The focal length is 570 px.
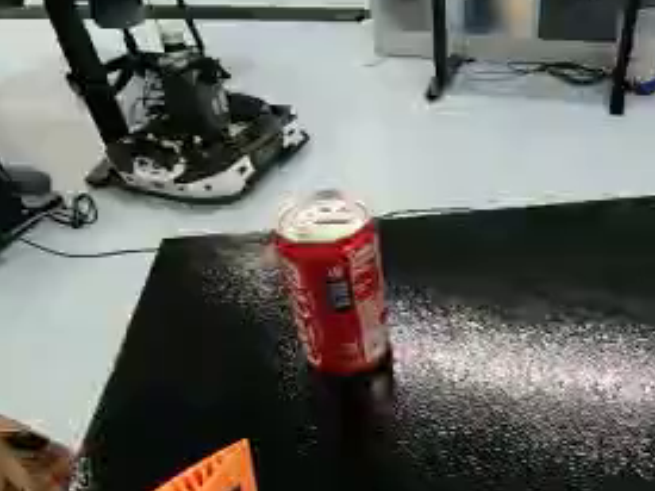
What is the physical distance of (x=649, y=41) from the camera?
2596 mm

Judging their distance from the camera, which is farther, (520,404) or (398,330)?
(398,330)

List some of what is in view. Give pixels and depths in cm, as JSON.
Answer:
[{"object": "red can", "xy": [334, 287], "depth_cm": 32.3}]

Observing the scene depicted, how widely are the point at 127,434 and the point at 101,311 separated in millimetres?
1521

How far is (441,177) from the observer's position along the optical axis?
219.2 cm

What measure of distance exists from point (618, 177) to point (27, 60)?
3.263m

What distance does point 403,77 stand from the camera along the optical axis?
10.082 feet

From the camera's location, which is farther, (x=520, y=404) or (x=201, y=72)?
(x=201, y=72)

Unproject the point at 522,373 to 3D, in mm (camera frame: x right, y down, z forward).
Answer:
(122, 80, 337)

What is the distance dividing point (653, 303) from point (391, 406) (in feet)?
0.682

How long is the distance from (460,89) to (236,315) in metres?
2.683

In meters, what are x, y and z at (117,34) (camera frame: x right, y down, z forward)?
(-1.229, -1.264, 4.164)

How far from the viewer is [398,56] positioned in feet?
10.902

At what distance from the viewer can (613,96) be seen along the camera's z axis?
252.5cm

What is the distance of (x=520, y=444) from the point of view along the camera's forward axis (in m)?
0.294

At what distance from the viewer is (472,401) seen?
1.068 ft

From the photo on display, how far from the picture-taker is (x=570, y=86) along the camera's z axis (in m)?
2.784

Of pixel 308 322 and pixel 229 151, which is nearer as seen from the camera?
pixel 308 322
